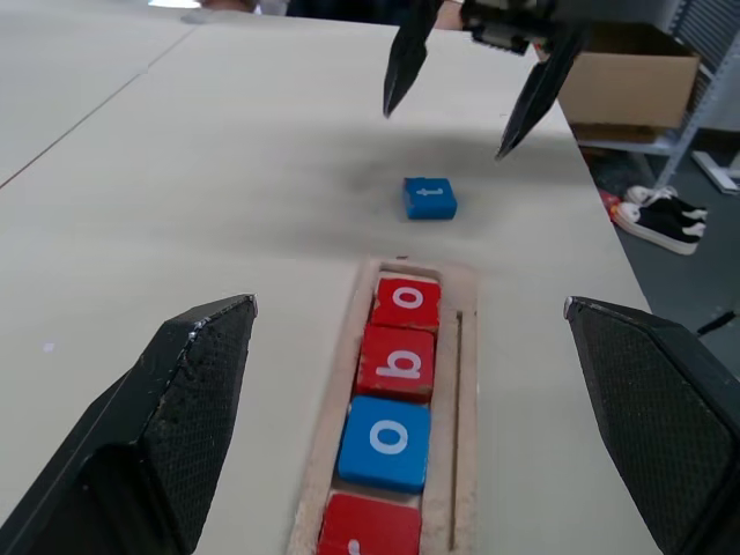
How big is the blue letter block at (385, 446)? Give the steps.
True size ≈ 3.3 cm
Opposite edges: (379, 486), (393, 401)
Apparent size = √((393 − 379)² + (486 − 401)²) = 86 px
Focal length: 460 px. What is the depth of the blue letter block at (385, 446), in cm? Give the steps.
Depth = focal length × true size / apparent size = 460 × 3.3 / 86 = 17.7 cm
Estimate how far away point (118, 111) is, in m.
0.36
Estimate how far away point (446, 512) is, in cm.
15.7
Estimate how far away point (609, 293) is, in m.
0.25
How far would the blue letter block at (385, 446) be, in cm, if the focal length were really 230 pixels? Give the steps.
Depth = focal length × true size / apparent size = 230 × 3.3 / 86 = 8.8 cm
